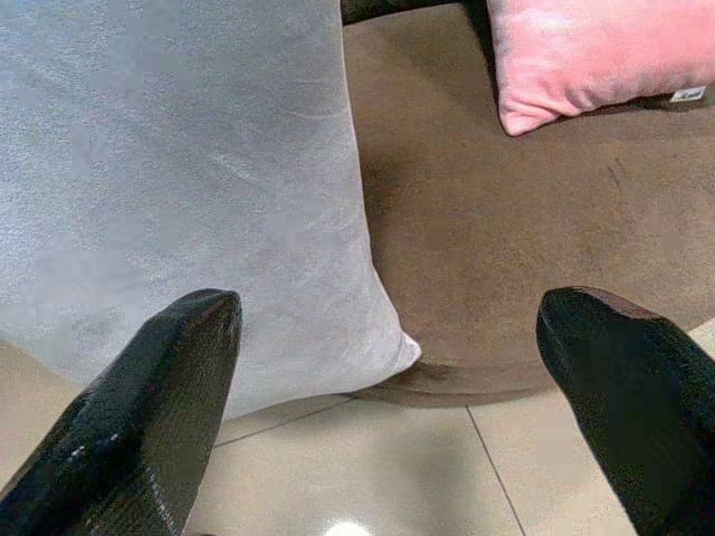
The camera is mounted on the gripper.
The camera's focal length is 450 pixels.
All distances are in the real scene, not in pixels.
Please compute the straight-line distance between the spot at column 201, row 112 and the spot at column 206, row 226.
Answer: 5.0 cm.
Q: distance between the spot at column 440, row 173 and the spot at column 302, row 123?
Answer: 26.2 cm.
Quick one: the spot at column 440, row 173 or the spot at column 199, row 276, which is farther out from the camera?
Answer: The spot at column 440, row 173.
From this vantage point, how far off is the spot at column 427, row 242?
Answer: 38.9 cm.
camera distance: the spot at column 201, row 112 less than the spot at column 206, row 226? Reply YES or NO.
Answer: YES.
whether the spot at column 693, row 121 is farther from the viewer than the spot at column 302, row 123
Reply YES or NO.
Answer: YES.
